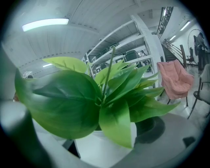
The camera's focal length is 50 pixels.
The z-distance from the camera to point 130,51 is 92.2 cm.
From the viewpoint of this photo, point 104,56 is 137.5 cm away.
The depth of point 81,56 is 327.6 cm.
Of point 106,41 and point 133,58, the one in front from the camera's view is point 133,58.
